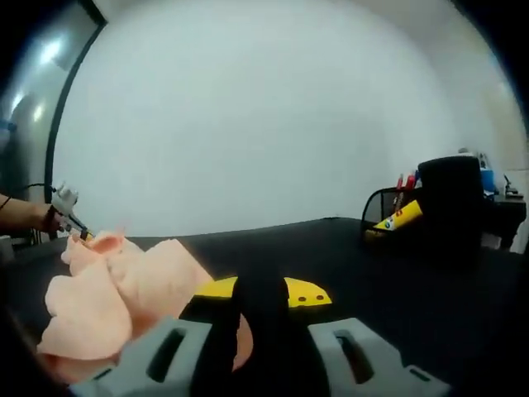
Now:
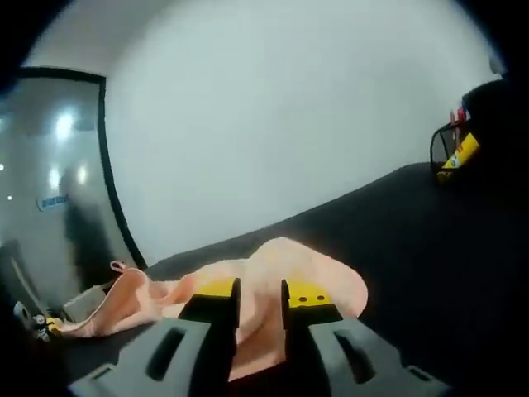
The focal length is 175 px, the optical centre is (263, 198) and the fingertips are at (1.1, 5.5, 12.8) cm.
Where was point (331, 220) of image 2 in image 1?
[230, 247]
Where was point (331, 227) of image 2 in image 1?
[227, 253]
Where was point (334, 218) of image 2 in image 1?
[236, 248]
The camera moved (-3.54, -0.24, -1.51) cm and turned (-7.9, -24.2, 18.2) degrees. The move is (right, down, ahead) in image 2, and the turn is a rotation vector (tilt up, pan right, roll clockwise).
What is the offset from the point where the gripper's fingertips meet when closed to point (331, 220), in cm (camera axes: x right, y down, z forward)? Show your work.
Same point in image 1: (230, 247)
Lens distortion: too large to triangulate
Depth by eye ~ 34.9 cm
Right of the camera ~ 14.3 cm
Down from the camera ~ 4.6 cm
From the fingertips = (right, down, depth) - fingertips = (14.3, 4.6, 34.9) - (1.1, 5.5, 12.8) = (13.2, -0.9, 22.1) cm
Between the fingers? no
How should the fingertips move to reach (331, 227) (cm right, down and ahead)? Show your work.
Same point in image 1: (227, 253)
Lens distortion: too large to triangulate
Depth by eye ~ 31.5 cm
Right of the camera ~ 13.0 cm
Down from the camera ~ 5.6 cm
From the fingertips = (right, down, depth) - fingertips = (13.0, 5.6, 31.5) - (1.1, 5.5, 12.8) = (11.9, 0.1, 18.7) cm
Between the fingers? no
